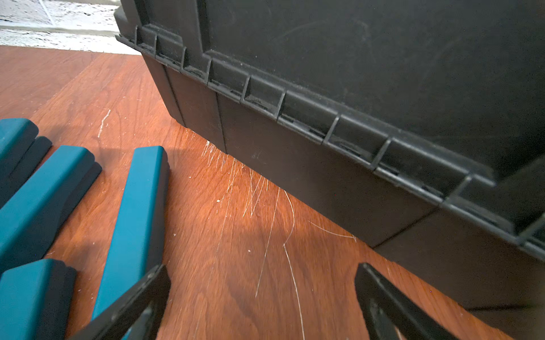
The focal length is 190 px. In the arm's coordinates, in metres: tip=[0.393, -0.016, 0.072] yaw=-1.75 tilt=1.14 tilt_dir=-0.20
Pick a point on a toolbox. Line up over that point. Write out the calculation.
Toolbox: at (353, 88)
Where the gripper would land: (263, 295)
Offset right in the picture: about 0.037 m
Offset up in the picture: about 0.065 m
Picture right, in the arm's axes = (cos(yaw), sin(yaw)) = (cos(-1.75), sin(-1.75)) = (-0.178, -0.984)
Picture up, in the arm's axes = (-sin(yaw), cos(yaw)) = (0.984, -0.178)
Move = offset right * picture right + offset up * picture up = 0.037 * (-0.178, -0.984) + 0.065 * (0.984, -0.178) = (0.057, -0.048) m
Target = tip + move = (0.393, -0.016) + (0.057, -0.048) = (0.450, -0.064) m
Length of the move = sqrt(0.057^2 + (-0.048)^2) = 0.075 m
Lined up before moving (within 0.02 m)? 0.075 >= 0.02, so no
